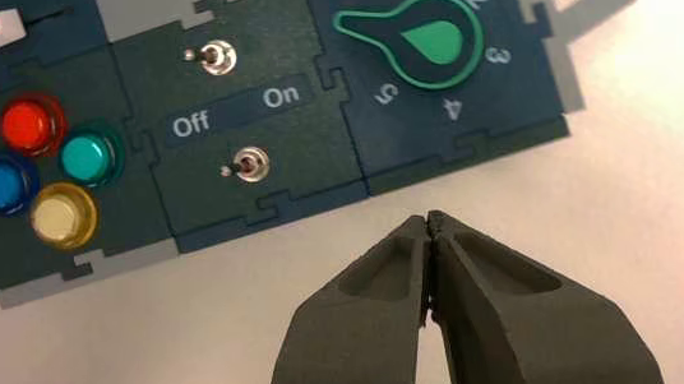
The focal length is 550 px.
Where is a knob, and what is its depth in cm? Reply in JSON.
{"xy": [421, 42], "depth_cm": 23.6}
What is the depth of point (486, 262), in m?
0.105
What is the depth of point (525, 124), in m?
0.256
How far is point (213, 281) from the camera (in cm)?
35.8
